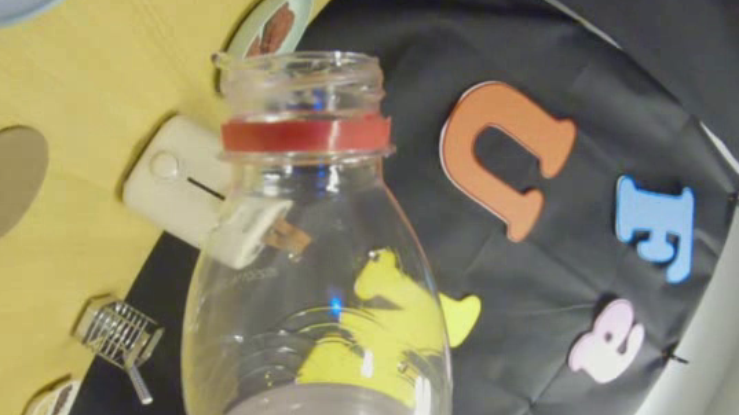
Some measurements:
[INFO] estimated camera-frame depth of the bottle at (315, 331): 79 millimetres
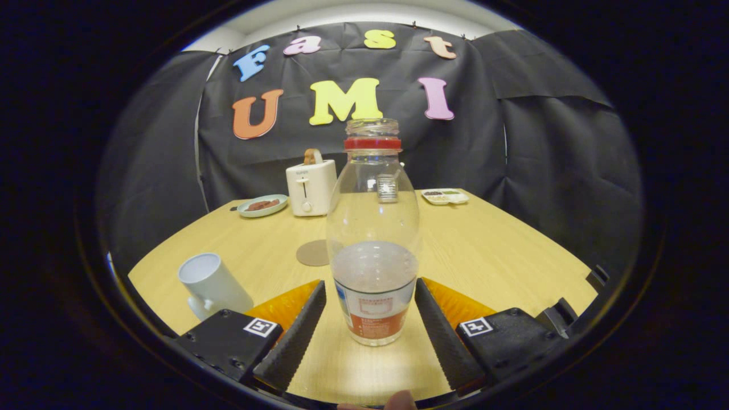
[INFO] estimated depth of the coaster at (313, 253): 334 millimetres
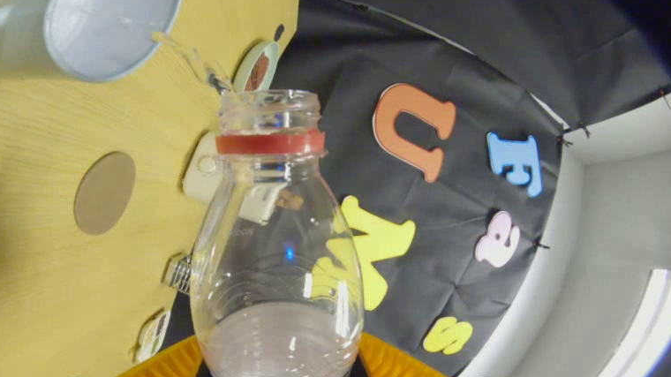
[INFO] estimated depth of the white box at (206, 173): 423 millimetres
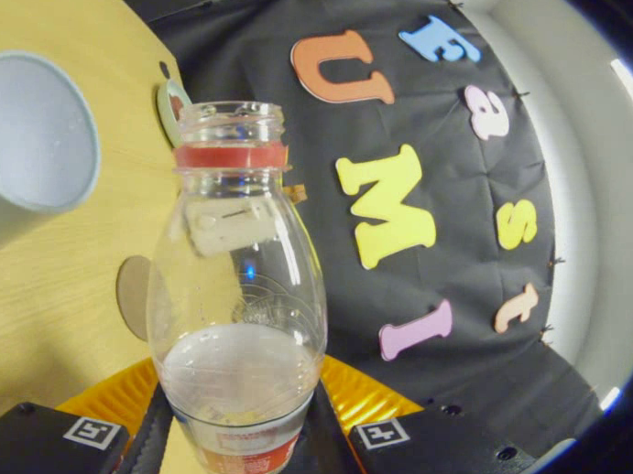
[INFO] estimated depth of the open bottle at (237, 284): 81 millimetres
